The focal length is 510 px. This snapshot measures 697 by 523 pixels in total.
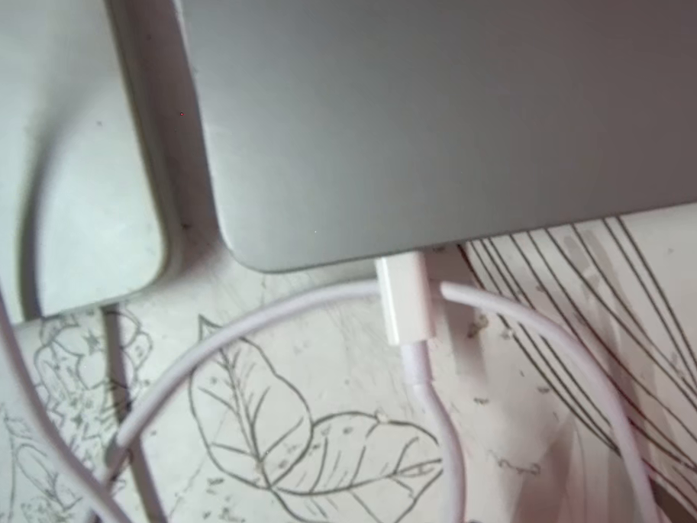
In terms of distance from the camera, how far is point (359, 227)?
0.110m

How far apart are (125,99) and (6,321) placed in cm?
5.0

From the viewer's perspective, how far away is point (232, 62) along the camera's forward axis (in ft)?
0.374

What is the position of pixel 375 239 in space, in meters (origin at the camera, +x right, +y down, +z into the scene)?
(0.006, -0.004, 0.109)

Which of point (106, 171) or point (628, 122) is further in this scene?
point (106, 171)

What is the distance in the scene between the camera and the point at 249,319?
126 mm

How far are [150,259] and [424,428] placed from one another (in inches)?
2.72

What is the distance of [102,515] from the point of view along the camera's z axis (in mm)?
136

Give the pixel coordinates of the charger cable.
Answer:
[447, 449]

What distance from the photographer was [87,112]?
0.118m

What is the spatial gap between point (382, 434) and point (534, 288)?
48 mm

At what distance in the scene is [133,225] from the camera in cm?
11.8

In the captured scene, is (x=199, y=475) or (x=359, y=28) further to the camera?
(x=199, y=475)

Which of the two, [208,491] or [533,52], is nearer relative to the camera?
[533,52]

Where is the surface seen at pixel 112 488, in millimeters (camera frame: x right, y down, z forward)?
(-54, 50, 136)

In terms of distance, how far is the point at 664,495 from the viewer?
0.110 metres

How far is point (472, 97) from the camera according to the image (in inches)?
4.10

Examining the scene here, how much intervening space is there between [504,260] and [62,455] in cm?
11.3
